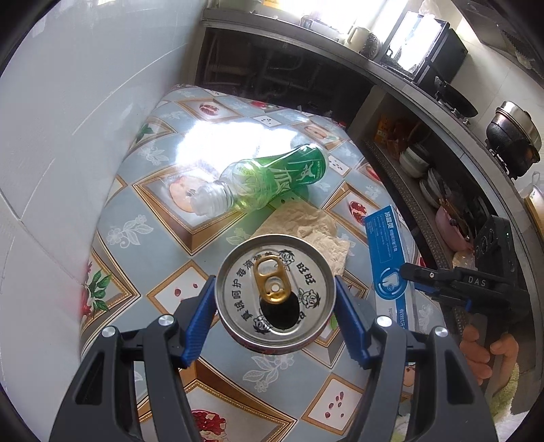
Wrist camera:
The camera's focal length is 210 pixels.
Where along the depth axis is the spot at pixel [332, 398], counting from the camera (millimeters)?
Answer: About 173 mm
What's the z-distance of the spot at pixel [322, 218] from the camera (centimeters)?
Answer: About 31.7 cm
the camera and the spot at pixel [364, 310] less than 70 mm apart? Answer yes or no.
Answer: No
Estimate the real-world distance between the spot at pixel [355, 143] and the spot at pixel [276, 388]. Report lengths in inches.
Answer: About 49.3 in
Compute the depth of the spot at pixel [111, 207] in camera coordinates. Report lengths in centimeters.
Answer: About 20.9 cm
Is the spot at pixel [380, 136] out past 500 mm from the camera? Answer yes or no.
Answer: Yes
